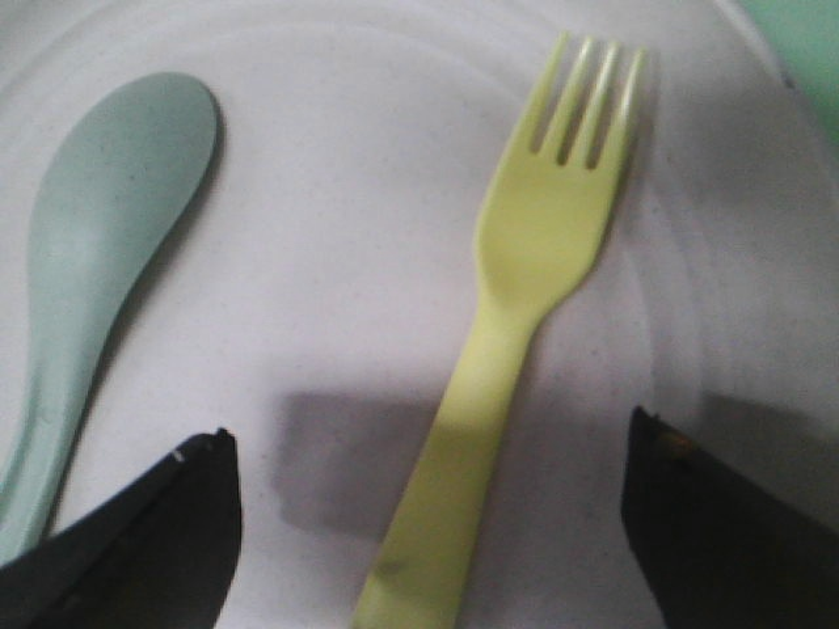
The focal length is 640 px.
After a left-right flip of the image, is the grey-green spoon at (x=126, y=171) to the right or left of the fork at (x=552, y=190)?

right

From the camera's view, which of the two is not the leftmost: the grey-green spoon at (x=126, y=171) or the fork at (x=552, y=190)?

the fork

